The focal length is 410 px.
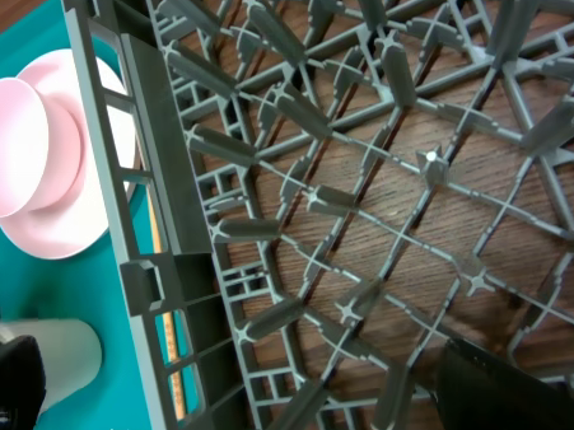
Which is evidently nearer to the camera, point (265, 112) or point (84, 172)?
point (265, 112)

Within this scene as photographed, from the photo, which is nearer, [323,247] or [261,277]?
[323,247]

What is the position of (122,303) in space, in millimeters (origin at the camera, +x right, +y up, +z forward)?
(-139, -75, 337)

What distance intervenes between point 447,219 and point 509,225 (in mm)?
31

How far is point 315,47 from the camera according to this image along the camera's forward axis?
273 mm

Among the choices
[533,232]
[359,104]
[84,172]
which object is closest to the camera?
[533,232]

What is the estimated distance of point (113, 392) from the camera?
0.335 m

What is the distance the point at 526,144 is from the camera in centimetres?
23.1

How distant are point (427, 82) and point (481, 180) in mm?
66

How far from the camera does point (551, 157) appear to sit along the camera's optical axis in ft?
0.757

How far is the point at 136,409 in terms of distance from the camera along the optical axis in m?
0.326

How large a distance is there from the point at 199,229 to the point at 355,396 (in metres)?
0.148

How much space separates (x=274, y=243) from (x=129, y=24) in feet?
0.634

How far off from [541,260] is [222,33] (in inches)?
9.87

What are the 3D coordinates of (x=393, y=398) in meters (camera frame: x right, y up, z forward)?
(0.049, -0.086, 0.202)

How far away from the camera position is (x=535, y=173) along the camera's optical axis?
0.784 feet

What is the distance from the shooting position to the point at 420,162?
0.812ft

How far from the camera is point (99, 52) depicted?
0.355 m

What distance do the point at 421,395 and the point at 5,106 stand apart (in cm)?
38.6

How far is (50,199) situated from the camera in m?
0.336

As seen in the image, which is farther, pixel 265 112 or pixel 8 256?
pixel 8 256

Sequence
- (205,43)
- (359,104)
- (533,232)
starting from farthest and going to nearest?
(205,43) > (359,104) > (533,232)

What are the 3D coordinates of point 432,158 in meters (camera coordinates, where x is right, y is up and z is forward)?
(0.058, 0.023, 0.175)
